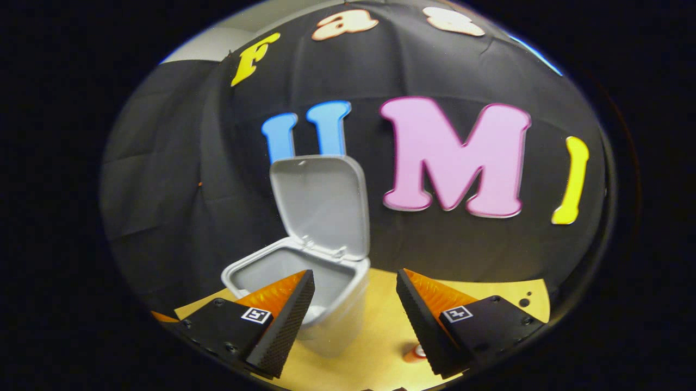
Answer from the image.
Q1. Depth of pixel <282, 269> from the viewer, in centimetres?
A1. around 35.3 cm

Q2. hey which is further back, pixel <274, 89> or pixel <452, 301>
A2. pixel <274, 89>

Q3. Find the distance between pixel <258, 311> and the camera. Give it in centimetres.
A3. around 6.5 cm

